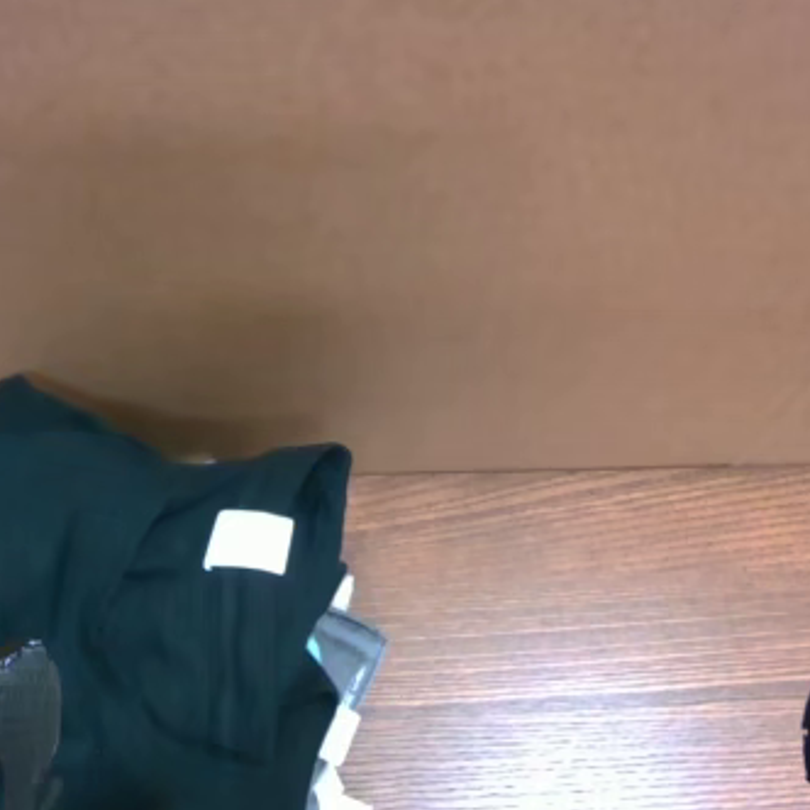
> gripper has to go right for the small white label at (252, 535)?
nope
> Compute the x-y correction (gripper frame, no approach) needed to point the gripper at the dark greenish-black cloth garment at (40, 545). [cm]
17.8 cm left, 14.1 cm down
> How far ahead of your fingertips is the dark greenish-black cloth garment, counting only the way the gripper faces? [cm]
about 21.9 cm
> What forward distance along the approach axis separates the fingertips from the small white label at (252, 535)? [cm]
about 21.9 cm
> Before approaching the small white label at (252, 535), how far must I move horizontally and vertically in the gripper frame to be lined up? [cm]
8.2 cm left, 13.5 cm down
